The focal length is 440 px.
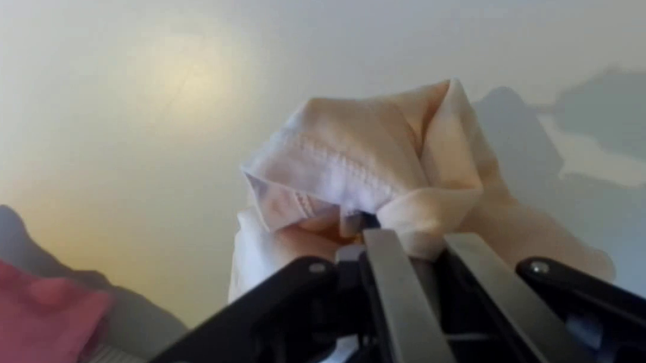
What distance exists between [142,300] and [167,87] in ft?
0.564

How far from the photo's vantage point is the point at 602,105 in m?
0.278

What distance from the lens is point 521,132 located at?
0.943 ft

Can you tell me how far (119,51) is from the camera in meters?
0.307

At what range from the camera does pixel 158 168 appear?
1.063 ft

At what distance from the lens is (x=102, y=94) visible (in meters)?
0.316

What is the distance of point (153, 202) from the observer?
331 mm

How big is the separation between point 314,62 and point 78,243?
23.5 cm

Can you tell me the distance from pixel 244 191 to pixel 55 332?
160 millimetres

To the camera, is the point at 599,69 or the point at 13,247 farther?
the point at 13,247

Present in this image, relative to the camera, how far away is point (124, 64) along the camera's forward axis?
30.8 centimetres

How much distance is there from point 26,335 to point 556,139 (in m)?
0.374

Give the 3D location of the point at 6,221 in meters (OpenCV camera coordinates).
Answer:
(-0.254, 0.032, 0.349)

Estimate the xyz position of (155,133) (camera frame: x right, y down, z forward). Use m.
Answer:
(-0.122, -0.035, 0.318)

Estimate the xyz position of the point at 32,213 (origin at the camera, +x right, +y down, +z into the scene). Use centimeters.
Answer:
(-23.0, 2.6, 34.5)

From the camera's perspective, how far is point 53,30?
1.013 feet

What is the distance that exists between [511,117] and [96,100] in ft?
0.953

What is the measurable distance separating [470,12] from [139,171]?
0.256 m

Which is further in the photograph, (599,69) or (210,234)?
(210,234)

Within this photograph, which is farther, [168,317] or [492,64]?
[168,317]

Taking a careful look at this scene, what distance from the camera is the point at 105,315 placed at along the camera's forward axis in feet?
1.178
